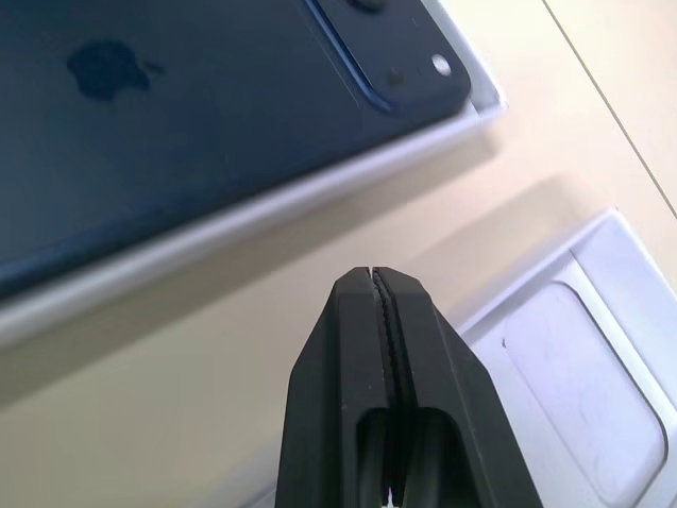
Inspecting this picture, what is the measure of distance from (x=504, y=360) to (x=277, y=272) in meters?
0.09

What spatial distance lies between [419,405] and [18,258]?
88mm

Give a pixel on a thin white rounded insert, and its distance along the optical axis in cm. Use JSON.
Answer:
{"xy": [578, 388], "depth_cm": 16.4}

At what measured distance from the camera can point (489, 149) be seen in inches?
7.09

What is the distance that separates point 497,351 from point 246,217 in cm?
10.2

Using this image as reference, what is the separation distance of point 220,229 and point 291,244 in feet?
0.08

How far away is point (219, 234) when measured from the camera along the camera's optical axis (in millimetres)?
113

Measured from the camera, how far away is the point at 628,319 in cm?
17.7

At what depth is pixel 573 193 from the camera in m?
0.20

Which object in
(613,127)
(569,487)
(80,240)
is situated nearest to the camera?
(80,240)

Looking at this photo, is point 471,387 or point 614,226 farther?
point 614,226

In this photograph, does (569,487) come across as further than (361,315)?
Yes

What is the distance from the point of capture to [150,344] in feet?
0.37

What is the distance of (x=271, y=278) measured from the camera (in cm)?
12.6

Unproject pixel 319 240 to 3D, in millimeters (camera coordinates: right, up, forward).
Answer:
(-6, 4, 135)

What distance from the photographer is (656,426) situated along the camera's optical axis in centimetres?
17.3

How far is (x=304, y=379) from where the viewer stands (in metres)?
0.07

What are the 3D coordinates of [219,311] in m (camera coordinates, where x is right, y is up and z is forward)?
(-0.034, -0.016, 0.120)
